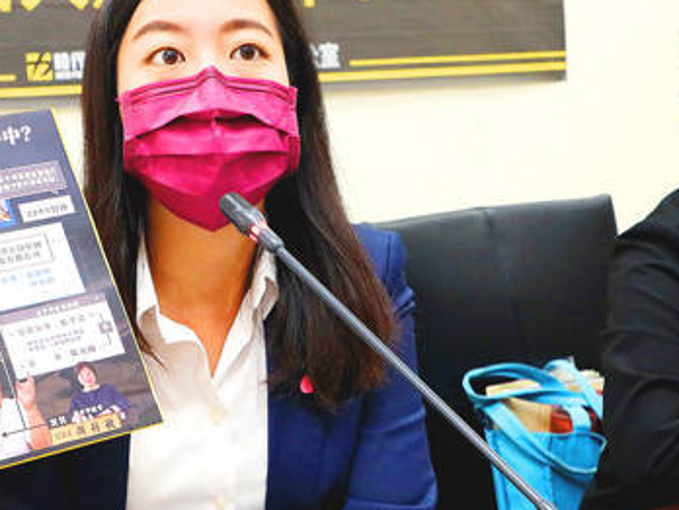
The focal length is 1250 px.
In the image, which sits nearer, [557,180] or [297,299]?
[297,299]

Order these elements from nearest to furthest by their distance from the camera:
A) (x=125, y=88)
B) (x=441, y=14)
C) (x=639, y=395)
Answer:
(x=125, y=88) → (x=639, y=395) → (x=441, y=14)

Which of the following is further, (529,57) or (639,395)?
(529,57)

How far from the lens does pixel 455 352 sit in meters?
2.05

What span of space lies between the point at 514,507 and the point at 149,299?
720mm

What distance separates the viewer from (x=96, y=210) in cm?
135

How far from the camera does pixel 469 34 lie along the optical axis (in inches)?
122

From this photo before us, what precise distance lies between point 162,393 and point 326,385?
0.18m

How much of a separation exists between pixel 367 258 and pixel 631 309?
53 centimetres

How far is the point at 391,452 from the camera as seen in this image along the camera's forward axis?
1.35 meters

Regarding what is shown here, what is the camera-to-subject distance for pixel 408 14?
299 cm

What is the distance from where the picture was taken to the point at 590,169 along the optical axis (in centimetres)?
340

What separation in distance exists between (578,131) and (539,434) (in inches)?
64.5

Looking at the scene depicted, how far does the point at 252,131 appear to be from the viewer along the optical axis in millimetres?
1276

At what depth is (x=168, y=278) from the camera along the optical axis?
4.55 feet

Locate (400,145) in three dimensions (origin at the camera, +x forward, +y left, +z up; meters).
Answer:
(3.01, -0.15, 0.26)

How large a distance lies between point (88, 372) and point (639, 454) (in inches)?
32.9

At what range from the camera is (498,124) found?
10.5 feet

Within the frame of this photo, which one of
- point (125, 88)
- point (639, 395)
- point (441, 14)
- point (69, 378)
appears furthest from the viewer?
point (441, 14)

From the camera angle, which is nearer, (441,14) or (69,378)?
(69,378)

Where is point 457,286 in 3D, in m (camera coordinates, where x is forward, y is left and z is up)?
(2.07, -0.19, -0.05)

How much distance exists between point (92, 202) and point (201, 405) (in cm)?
25

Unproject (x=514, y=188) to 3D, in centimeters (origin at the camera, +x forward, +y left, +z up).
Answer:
(325, -45, 17)
